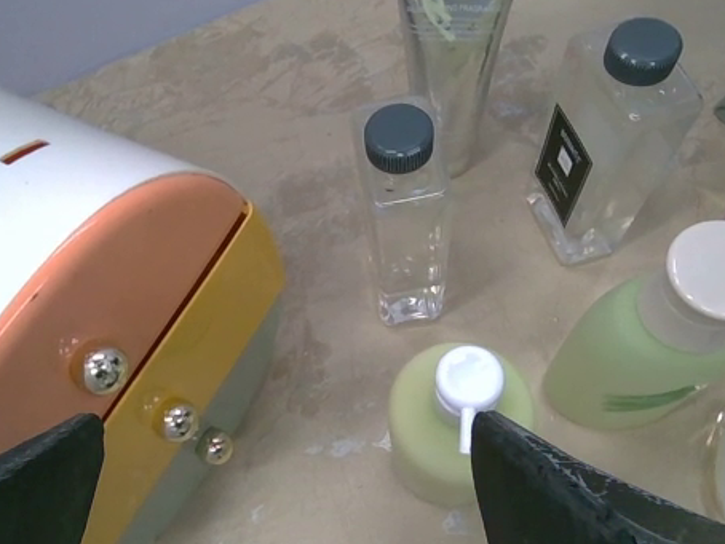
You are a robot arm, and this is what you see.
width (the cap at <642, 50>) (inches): 1.4
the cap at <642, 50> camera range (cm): 31.4
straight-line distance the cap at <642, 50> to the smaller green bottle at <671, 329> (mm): 145
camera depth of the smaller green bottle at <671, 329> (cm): 28.5
